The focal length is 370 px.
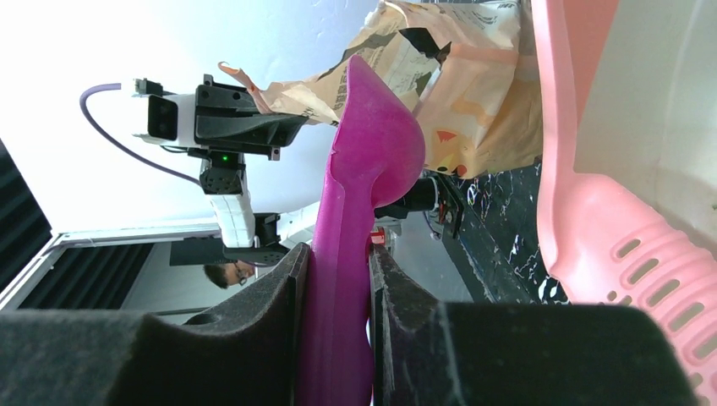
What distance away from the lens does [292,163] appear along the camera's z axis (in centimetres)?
95.1

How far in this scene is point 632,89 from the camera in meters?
0.198

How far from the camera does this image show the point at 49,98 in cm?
78.8

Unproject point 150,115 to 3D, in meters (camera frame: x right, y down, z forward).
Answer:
(-0.205, -0.090, 0.358)

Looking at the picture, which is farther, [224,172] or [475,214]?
[475,214]

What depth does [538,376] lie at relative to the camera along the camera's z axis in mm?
31

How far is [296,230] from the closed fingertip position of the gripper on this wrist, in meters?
0.558

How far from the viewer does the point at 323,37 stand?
792 millimetres

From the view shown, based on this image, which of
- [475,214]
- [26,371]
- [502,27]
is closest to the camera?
[26,371]

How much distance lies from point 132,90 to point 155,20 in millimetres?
492

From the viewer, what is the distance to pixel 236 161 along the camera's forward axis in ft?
1.668

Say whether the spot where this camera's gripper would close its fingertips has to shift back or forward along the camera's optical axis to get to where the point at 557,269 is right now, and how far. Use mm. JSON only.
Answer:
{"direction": "forward", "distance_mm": 59}

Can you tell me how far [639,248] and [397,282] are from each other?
5.44 inches

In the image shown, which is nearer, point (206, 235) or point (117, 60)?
point (117, 60)

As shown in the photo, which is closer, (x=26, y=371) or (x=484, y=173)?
(x=26, y=371)

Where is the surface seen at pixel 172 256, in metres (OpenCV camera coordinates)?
(-0.567, 0.151, 1.105)

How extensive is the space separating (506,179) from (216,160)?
1.234ft

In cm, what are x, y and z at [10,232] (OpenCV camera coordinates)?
(-239.0, 17.4, 248.7)

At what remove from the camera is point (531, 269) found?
40.4 cm

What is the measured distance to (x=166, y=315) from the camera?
336.5 cm

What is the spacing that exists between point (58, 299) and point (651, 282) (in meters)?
3.676

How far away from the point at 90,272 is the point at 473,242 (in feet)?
11.880

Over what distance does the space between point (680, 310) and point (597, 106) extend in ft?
0.365

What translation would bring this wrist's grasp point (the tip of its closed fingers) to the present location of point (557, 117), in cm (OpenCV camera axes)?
(10.3, -6.1, 2.6)

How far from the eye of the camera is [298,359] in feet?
0.334

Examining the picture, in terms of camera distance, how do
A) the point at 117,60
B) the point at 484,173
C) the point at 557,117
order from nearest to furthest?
1. the point at 557,117
2. the point at 484,173
3. the point at 117,60

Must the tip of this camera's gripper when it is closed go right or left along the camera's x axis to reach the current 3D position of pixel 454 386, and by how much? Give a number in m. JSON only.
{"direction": "right", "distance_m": 0.016}
